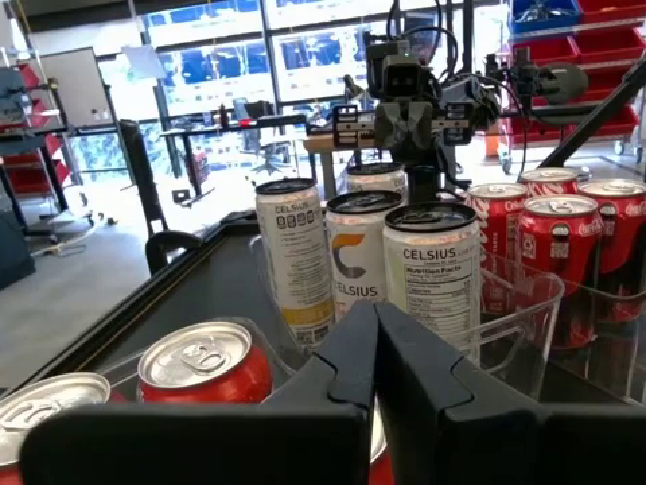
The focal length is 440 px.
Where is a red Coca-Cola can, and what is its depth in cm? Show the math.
Pixel: (205, 365)
Edge pixels: (140, 361), (267, 361)
Apparent size = 267 - 140 = 127 px
True size ≈ 6.8 cm
Depth = focal length * true size / apparent size = 440 * 6.8 / 127 = 23.6 cm
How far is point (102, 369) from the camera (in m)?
0.453
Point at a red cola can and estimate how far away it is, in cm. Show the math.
Pixel: (561, 221)
Edge pixels: (560, 196), (560, 349)
Apparent size = 349 - 196 = 153 px
True size ≈ 13.3 cm
Depth = focal length * true size / apparent size = 440 * 13.3 / 153 = 38.2 cm
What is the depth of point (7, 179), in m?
3.434
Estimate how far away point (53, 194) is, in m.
3.698
